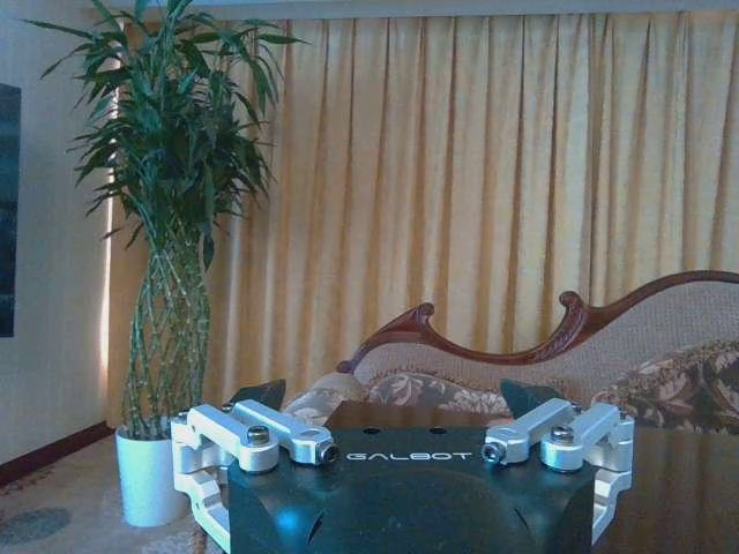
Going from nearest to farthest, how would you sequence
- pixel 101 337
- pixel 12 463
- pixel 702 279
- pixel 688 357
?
pixel 688 357 → pixel 702 279 → pixel 12 463 → pixel 101 337

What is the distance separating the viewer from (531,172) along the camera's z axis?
7.412 feet

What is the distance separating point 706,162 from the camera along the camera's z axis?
2.195 metres

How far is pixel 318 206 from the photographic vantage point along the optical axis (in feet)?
7.953

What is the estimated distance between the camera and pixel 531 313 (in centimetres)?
226.0

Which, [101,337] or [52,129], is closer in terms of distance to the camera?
[52,129]

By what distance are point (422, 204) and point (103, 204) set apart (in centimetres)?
166.1

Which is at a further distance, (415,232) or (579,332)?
(415,232)

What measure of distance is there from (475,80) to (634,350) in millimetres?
1507

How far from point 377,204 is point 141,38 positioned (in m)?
1.600

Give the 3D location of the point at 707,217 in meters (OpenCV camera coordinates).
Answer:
(1.628, -0.316, 2.193)

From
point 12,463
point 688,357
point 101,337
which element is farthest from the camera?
point 101,337

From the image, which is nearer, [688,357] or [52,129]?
[688,357]

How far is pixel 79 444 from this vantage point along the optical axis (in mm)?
2360

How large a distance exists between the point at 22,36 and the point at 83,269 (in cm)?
108.5

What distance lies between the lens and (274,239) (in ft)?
8.043

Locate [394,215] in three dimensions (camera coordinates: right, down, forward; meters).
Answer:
(0.115, -0.351, 2.373)

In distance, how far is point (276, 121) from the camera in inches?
96.02

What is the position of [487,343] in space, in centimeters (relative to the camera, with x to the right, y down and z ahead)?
(58.9, 31.0, 231.9)

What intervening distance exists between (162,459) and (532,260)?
6.092 feet

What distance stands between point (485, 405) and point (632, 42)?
1.974 metres

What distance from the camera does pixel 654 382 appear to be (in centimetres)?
146.8

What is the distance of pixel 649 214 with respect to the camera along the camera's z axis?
224.4 cm
